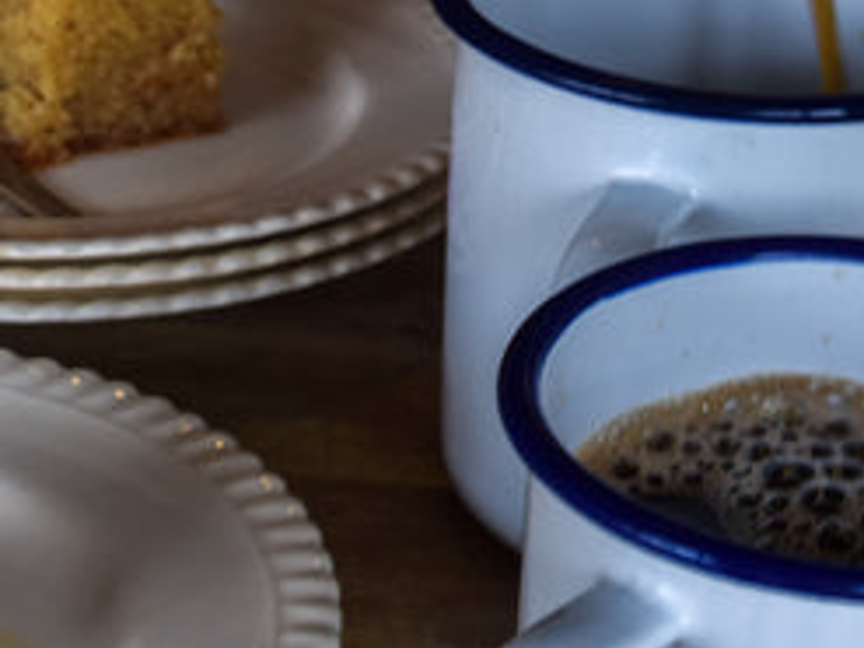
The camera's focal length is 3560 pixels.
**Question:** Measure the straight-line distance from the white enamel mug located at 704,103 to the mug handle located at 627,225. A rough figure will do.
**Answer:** 2 centimetres

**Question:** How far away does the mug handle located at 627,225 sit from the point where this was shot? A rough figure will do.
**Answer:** It's roughly 47 centimetres from the lens.

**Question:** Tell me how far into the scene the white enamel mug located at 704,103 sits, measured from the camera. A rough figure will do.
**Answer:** The white enamel mug located at 704,103 sits about 47 centimetres away.

